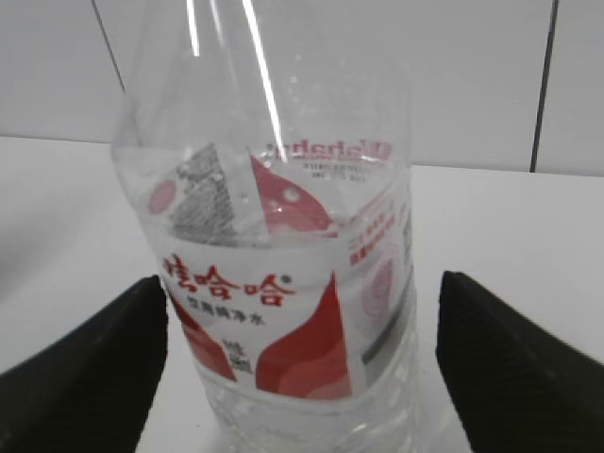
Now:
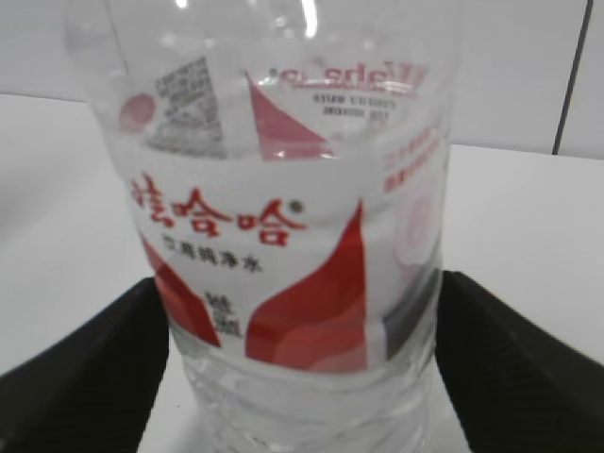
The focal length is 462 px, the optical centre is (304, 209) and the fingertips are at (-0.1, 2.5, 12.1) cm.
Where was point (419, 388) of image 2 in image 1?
[405, 402]
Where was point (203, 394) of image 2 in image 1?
[223, 418]
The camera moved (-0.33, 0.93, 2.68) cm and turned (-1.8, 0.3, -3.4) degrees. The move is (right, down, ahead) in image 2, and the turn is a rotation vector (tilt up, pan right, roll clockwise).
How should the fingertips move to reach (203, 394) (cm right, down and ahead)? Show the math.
Same point in image 1: (223, 418)
Lens distortion: small
Corrected for the turn = (223, 418) rotated by (1.8, -0.3, 3.4) degrees = (210, 396)
Disparity in x = 210 - 203 = 7 px, too small to triangulate
Estimated depth ≈ 11.7 cm
Right of the camera = (x - centre x) × depth / focal length = (203 - 304) × 11.7 / 462 = -2.6 cm
Down from the camera = (y - centre y) × depth / focal length = (394 - 209) × 11.7 / 462 = 4.7 cm
From the fingertips = (right, down, depth) - fingertips = (-2.6, 4.7, 11.7) - (-0.1, 2.5, 12.1) = (-2.5, 2.2, -0.4) cm
If I closed now, would that point be between the fingertips? maybe
